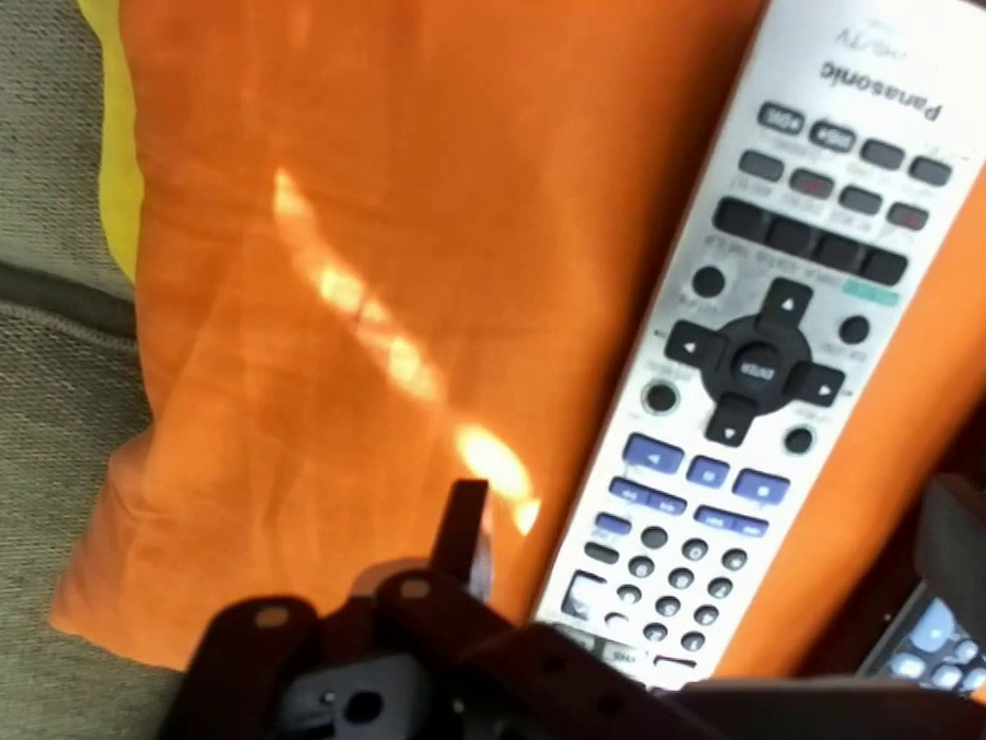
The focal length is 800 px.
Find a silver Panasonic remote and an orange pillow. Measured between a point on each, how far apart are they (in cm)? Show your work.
Silver Panasonic remote: pixel (882, 80), depth ≈ 15.5 cm
Orange pillow: pixel (420, 156), depth ≈ 16.8 cm
Gap in the image plane ≈ 9.2 cm
Depth gap = 16.8 − 15.5 = 1.3 cm
Straight-line distance = √(gap in the image plane² + depth gap²) = √(9.2² + 1.3²) = 9.3 cm
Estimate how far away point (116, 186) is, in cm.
26.7
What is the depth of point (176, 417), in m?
0.207
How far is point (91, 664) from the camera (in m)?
0.446
